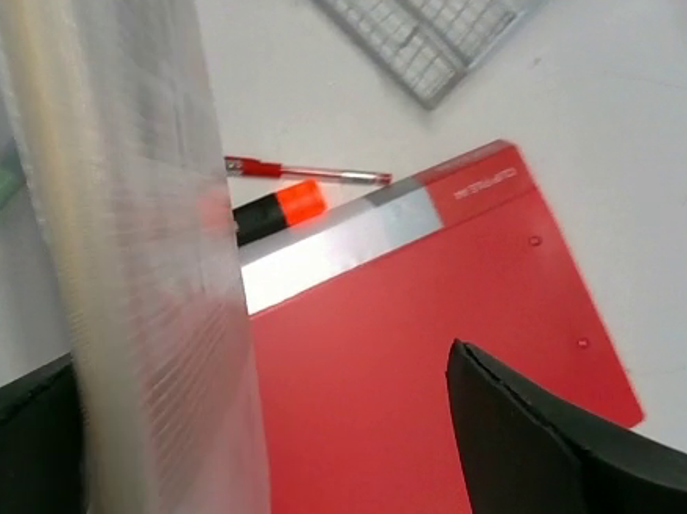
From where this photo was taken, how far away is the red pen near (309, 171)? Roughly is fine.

0.47 m

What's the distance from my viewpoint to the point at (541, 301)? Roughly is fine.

0.47 m

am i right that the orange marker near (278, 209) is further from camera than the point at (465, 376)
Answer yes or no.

yes

